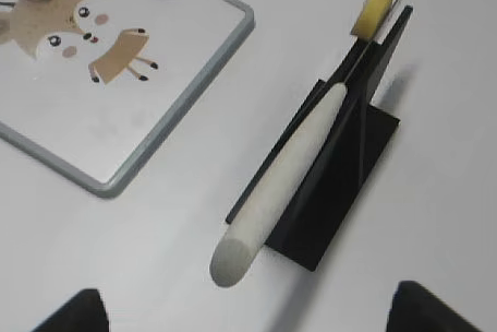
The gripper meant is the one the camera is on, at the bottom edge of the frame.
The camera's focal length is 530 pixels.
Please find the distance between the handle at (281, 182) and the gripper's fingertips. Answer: ~0.152 meters.
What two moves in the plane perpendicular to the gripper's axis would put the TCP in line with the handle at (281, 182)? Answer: Right by 0.018 meters and down by 0.022 meters.
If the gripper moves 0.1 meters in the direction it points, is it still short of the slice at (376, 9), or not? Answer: Yes.
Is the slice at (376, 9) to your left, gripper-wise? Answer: No.
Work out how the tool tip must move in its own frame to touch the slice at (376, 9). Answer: Right by 0.079 meters, up by 0.053 meters and forward by 0.240 meters.
